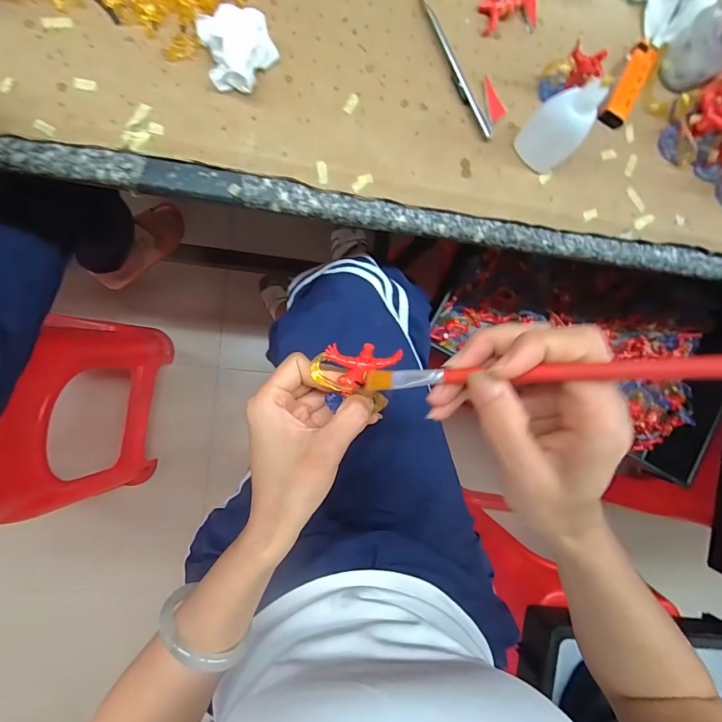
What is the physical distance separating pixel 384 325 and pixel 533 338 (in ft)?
0.721

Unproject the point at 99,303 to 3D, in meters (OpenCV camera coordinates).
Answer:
(-0.787, -0.170, 1.121)

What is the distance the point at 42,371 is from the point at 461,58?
69.1 centimetres

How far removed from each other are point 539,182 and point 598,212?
0.064 metres

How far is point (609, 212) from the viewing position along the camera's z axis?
0.375m

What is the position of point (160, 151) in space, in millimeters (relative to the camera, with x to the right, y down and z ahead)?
(-164, -170, 310)

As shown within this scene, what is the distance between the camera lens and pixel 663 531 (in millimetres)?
1257

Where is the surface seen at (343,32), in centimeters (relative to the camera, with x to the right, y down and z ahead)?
(-1.6, -28.3, 34.0)

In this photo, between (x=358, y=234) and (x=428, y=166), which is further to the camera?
(x=358, y=234)

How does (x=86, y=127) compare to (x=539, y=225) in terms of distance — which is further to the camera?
(x=539, y=225)

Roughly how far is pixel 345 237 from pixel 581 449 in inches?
32.93

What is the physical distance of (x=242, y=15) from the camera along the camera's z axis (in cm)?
29.3

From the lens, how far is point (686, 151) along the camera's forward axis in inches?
14.90

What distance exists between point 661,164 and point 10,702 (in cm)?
224.7

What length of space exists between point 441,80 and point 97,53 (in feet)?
0.933

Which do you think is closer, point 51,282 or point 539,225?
point 539,225

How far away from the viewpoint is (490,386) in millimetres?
177

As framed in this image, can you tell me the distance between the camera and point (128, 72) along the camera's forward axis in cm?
30.6

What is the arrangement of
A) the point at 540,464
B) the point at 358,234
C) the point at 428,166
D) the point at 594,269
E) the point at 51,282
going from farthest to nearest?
the point at 358,234
the point at 594,269
the point at 51,282
the point at 428,166
the point at 540,464

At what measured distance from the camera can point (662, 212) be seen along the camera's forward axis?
386 mm

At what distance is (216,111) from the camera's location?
1.037 ft

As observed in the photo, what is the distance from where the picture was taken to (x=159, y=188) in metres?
0.318

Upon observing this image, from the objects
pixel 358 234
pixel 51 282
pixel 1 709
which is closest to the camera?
pixel 51 282
